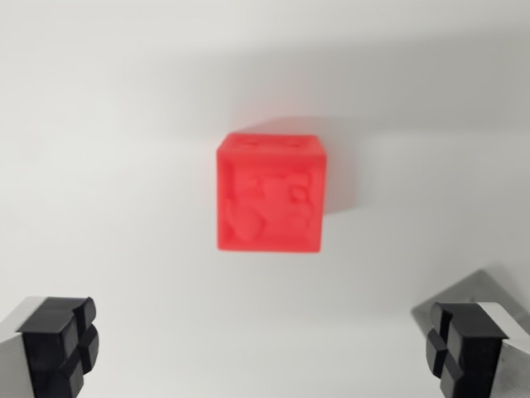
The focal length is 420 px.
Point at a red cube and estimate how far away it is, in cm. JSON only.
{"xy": [271, 176], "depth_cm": 20.9}
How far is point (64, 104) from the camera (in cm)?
24.8
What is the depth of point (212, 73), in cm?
24.2
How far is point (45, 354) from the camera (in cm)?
9.0
